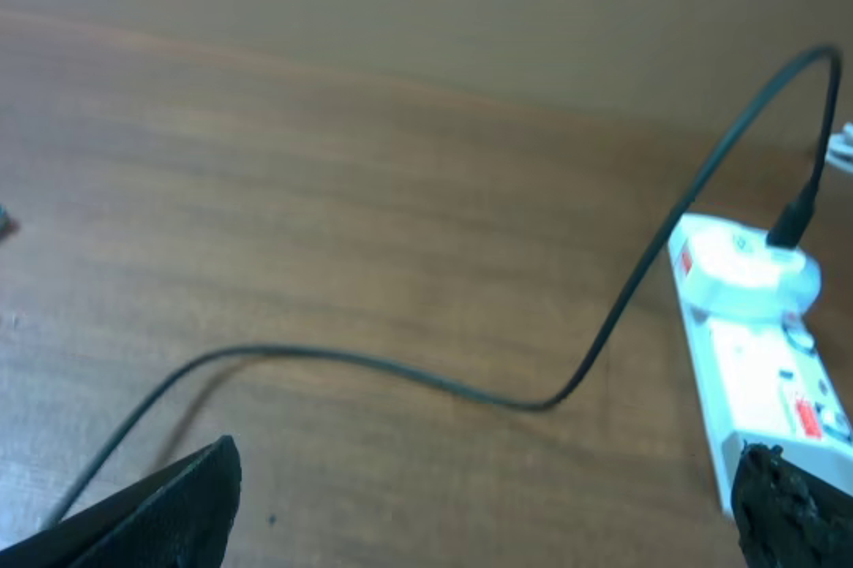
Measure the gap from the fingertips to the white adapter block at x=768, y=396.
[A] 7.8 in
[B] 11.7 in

[A]

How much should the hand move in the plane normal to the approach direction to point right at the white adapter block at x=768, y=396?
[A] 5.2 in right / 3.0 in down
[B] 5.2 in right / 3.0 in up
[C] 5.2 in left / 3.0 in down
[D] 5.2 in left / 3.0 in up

[A]

